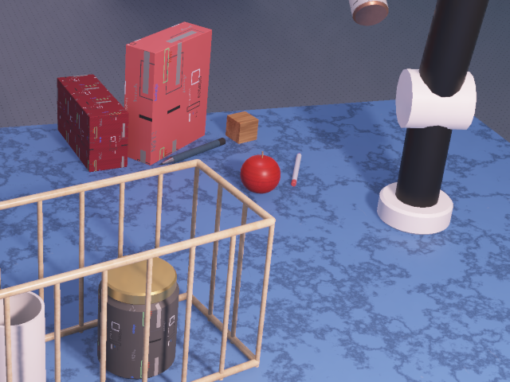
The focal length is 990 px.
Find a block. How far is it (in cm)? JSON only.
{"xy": [241, 127], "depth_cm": 165.0}
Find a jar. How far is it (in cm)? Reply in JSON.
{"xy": [132, 319], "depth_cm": 105.4}
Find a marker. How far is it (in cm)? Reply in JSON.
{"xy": [194, 151], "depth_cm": 160.0}
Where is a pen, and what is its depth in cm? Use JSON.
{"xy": [296, 169], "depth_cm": 157.7}
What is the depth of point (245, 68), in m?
3.954
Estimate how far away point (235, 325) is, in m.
1.161
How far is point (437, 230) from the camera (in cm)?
144.4
